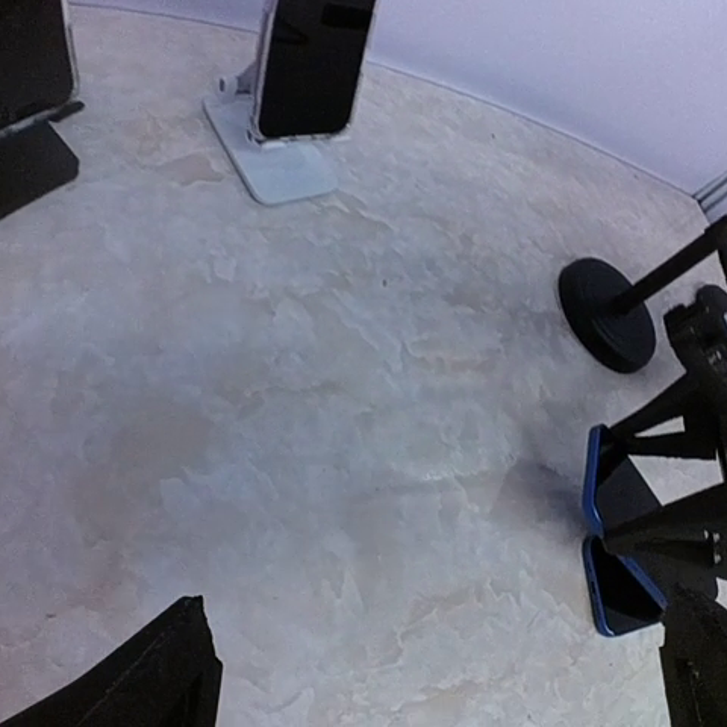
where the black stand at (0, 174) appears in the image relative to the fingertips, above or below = above
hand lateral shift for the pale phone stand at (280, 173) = 9.9 cm left
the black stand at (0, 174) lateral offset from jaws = 24.3 cm left
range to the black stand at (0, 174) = 21.9 cm
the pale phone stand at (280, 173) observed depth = 32.6 cm
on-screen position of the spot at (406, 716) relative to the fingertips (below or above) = below
